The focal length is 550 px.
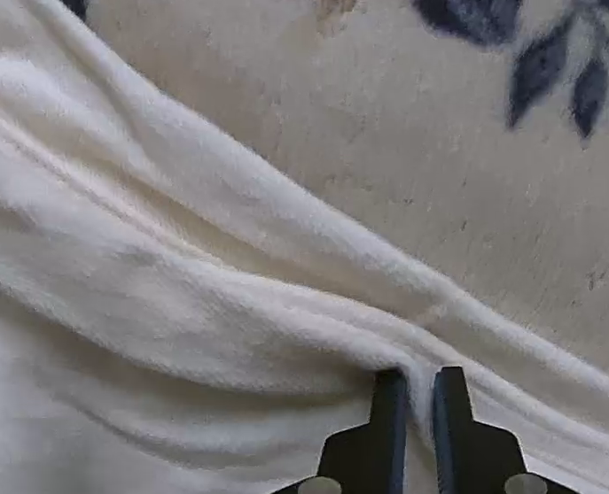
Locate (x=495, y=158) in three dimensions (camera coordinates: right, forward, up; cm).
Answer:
(4.0, 10.8, 1.9)

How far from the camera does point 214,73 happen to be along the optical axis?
4.15 inches

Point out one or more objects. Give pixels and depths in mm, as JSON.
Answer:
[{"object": "cream blanket", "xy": [410, 135], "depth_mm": 107}]

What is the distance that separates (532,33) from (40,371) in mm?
134

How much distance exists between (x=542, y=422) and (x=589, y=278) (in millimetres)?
36

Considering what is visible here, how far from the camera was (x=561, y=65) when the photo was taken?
0.343 feet

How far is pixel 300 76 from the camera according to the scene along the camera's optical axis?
0.347 ft

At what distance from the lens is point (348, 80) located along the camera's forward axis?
0.346ft

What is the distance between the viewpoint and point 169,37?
104 mm

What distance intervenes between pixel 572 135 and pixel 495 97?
0.020 m

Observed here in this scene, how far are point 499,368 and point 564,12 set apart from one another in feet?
0.271

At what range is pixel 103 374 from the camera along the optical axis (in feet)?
0.369

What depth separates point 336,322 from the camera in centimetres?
10.3

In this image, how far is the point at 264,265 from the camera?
0.108 metres

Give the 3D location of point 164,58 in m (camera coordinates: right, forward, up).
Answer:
(-0.031, 0.106, 0.038)
